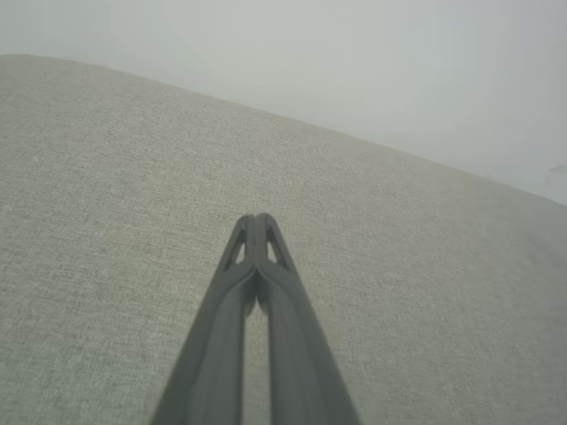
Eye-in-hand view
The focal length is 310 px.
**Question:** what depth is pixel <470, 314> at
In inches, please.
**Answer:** That's 10 in.

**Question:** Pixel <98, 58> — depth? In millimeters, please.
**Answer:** I'd estimate 560 mm.

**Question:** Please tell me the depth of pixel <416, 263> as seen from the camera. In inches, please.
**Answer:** Approximately 11 in.

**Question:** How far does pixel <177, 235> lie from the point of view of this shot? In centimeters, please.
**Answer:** Close to 22 cm.

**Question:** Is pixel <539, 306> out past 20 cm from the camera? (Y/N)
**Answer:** Y

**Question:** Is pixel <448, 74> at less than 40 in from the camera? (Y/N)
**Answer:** Y

